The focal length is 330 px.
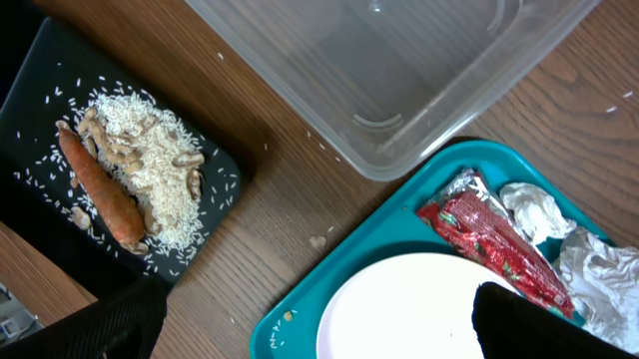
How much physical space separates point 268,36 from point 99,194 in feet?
0.68

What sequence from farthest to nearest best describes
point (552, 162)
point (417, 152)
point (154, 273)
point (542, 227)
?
point (154, 273) > point (552, 162) > point (542, 227) > point (417, 152)

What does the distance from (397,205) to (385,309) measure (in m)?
0.10

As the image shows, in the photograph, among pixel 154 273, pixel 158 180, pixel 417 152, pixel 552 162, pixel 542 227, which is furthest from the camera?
pixel 154 273

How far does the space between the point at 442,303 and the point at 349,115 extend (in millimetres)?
180

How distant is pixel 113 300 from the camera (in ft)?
0.24

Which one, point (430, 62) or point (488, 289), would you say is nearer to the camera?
point (488, 289)

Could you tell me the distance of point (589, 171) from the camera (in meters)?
0.25

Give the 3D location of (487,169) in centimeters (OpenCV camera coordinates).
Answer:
(13.5, -0.9, 26.2)

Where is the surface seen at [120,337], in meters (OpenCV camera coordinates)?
(-0.047, 0.037, 0.076)

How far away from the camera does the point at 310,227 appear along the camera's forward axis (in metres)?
0.30

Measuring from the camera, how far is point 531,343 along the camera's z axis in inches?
2.79

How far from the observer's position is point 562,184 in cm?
25.8

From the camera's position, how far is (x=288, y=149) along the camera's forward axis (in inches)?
11.37

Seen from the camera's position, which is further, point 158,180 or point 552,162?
point 158,180

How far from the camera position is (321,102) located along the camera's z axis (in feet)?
0.90

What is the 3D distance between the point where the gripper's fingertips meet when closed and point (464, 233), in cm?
18.6

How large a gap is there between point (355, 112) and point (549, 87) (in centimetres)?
15.1

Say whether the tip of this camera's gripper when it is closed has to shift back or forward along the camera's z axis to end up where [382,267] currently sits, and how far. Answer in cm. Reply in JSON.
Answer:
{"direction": "forward", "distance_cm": 17.8}

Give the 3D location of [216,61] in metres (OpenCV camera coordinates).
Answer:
(-0.093, -0.106, 0.287)

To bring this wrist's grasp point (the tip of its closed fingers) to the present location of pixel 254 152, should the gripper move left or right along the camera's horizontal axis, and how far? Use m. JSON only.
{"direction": "left", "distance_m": 0.059}

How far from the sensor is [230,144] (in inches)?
11.65

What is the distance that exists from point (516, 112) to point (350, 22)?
151 mm

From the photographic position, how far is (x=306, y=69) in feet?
0.90

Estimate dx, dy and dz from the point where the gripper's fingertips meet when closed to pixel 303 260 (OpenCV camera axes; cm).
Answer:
(-1.5, 4.1, 20.7)

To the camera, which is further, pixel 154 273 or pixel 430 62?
pixel 154 273

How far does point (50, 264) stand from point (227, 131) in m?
0.25
